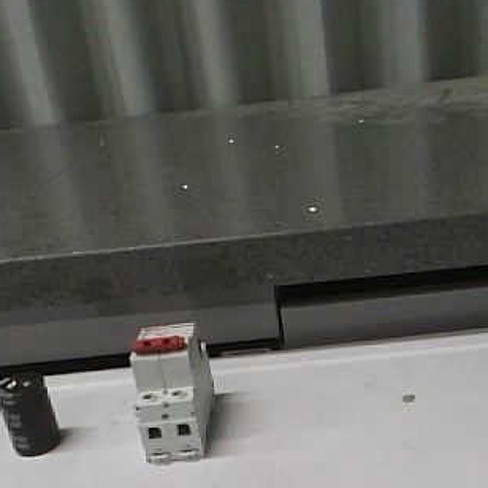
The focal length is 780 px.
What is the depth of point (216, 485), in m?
0.451
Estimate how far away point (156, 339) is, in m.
0.468
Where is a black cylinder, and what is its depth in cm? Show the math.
Position in the image: (22, 396)
Edge pixels: (15, 375), (41, 453)
Size in pixels = √((41 - 15)² + (453 - 375)²) = 82 px
Physical size ≈ 5.2 cm
Depth = focal length · physical size / size in pixels = 780 · 5.2 / 82 = 49.5 cm
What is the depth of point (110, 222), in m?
0.610
